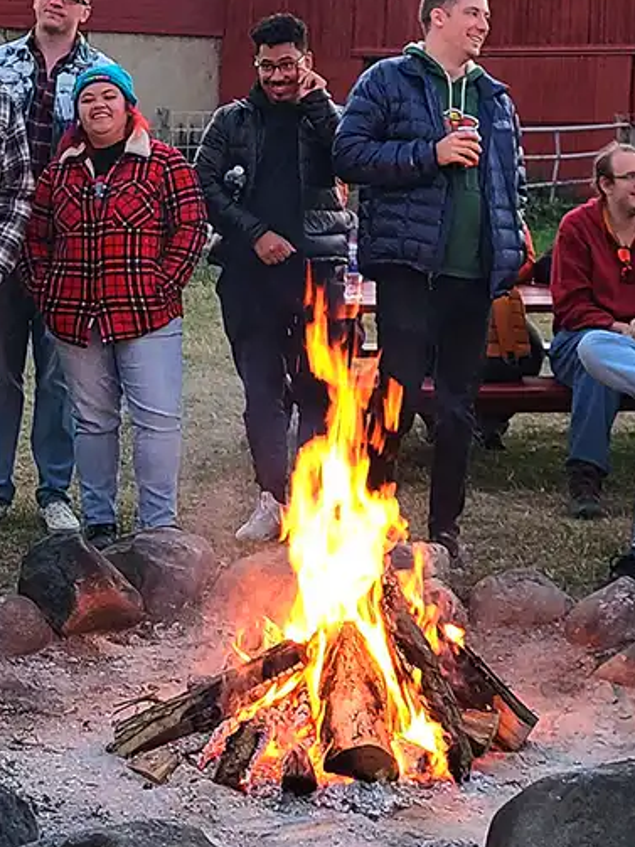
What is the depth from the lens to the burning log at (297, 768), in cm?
398.2
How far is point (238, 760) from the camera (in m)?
4.078
